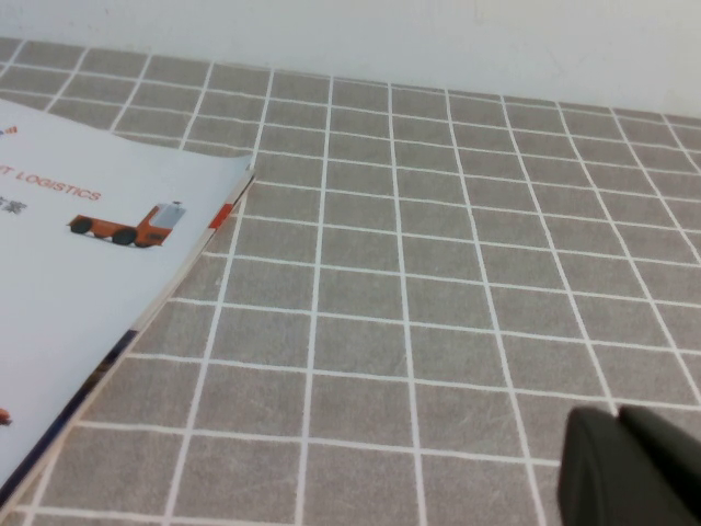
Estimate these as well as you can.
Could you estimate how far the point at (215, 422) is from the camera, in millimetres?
281mm

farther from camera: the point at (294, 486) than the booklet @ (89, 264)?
no

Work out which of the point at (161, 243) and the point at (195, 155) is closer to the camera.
the point at (161, 243)

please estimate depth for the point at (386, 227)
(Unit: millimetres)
405mm

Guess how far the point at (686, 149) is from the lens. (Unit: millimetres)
535mm

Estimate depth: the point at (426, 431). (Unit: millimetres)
292mm

